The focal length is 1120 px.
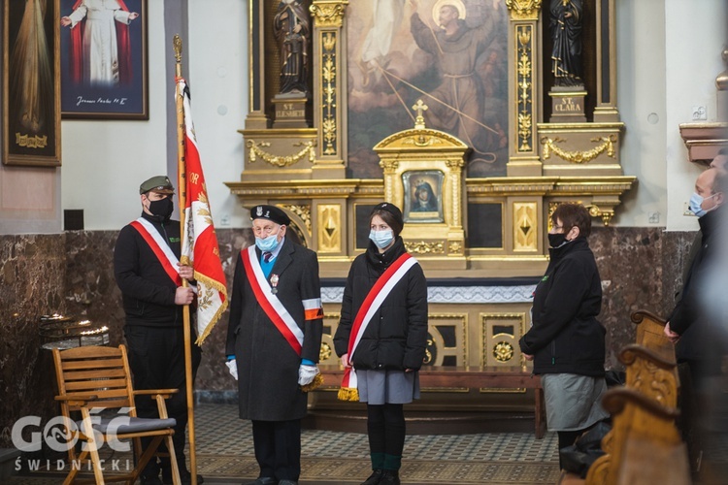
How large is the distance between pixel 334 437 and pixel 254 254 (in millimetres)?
2596

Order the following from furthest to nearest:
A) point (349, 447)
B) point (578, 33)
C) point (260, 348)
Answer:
point (578, 33)
point (349, 447)
point (260, 348)

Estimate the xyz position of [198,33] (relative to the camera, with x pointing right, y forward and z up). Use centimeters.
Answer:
(-155, 1047, 196)

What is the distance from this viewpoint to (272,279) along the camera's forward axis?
625cm

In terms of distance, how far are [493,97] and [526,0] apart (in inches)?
34.5

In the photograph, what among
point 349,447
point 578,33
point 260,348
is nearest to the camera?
point 260,348

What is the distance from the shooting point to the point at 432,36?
9.98 m

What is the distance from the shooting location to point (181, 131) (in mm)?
6691

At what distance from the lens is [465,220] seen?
9.84 m

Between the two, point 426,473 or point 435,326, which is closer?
point 426,473

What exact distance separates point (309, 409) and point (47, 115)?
307cm

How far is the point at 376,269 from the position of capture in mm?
6473

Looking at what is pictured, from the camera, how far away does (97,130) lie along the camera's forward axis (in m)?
10.1

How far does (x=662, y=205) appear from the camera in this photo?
9.62m

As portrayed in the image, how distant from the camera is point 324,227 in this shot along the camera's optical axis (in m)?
10.1

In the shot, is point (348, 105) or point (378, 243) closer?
point (378, 243)

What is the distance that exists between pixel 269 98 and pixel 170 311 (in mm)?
4092

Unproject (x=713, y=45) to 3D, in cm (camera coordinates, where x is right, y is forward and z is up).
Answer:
(278, 890, 157)

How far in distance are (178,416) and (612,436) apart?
10.9 ft

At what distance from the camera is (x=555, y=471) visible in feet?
23.3

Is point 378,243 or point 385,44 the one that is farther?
point 385,44

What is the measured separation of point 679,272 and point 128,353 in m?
4.42

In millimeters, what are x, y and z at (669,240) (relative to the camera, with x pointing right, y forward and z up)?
(2417, 8859, 19)
